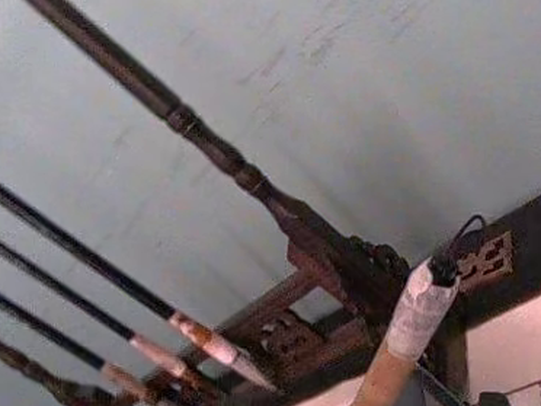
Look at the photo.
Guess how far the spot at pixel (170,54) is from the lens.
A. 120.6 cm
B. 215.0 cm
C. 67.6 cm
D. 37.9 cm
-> D
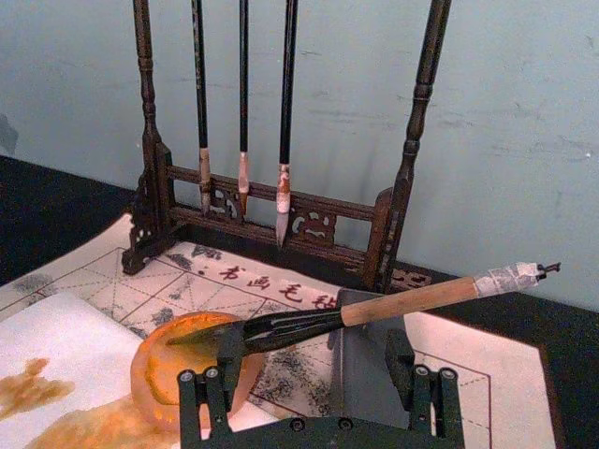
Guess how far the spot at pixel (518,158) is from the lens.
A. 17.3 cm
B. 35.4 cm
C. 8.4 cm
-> B
